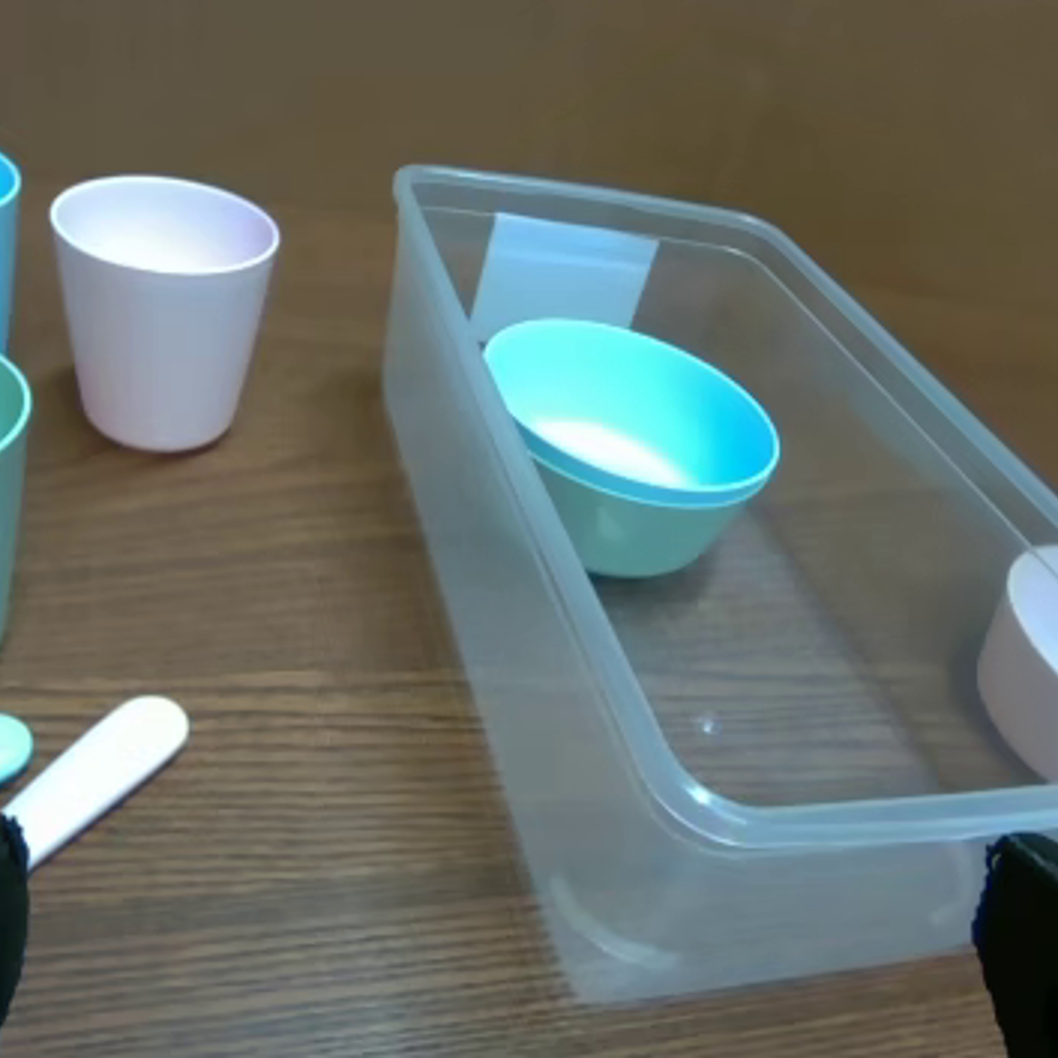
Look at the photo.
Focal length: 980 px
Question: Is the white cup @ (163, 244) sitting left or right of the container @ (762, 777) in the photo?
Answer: Left

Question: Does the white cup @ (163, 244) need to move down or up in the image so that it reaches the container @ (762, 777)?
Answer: Down

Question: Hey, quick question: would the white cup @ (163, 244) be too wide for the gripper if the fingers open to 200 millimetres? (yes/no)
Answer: No

